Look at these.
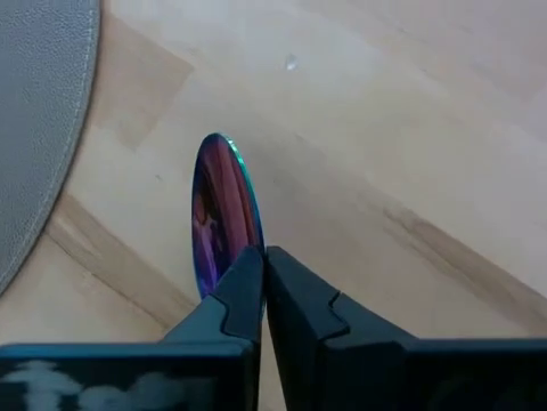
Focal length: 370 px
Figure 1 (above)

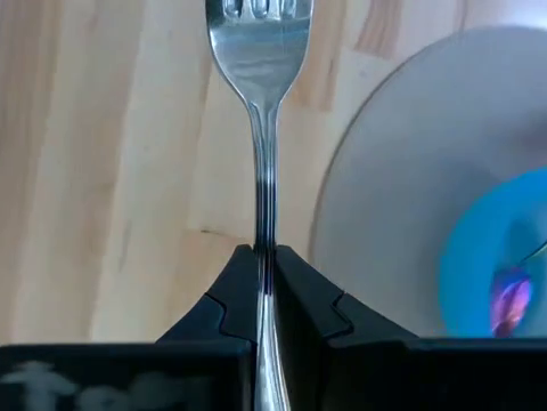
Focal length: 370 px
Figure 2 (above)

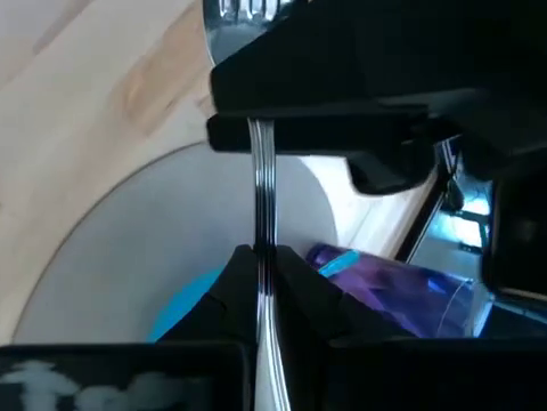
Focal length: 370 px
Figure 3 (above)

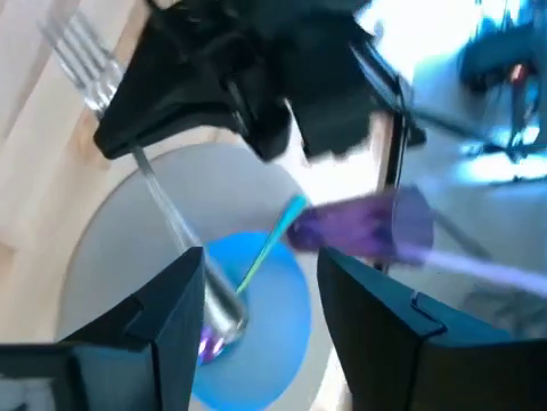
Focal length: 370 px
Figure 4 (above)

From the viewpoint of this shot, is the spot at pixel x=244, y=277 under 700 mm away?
Yes.
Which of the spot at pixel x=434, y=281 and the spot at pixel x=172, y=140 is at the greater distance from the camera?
The spot at pixel x=434, y=281.
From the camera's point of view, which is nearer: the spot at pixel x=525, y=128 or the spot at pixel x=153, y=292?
The spot at pixel x=153, y=292.
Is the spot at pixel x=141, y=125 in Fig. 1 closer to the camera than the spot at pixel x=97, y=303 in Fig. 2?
Yes.
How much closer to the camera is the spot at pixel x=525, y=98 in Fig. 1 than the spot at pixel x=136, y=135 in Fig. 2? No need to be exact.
79 mm.
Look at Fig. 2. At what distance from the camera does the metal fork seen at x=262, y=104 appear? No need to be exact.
106 mm.
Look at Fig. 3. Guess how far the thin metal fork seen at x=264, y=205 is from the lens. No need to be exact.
104 mm.
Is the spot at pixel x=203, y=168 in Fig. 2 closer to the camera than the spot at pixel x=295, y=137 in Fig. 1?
No.
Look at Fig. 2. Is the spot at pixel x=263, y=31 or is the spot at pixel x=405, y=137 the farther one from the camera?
The spot at pixel x=405, y=137.
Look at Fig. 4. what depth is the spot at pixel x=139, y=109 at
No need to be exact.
196 mm.
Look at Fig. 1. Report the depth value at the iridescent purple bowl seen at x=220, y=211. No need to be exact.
121 mm.
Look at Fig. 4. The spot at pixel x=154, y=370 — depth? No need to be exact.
56 mm.
